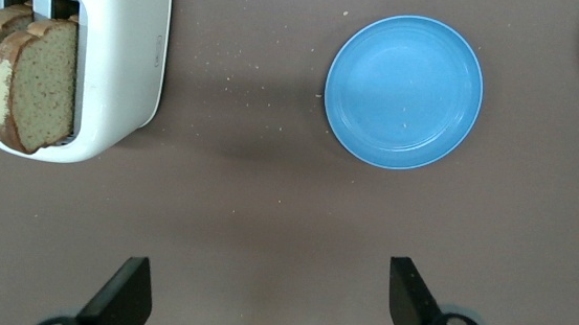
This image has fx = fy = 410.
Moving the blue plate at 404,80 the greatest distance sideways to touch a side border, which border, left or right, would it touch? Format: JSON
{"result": "left"}
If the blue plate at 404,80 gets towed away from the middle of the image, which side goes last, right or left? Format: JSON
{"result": "left"}
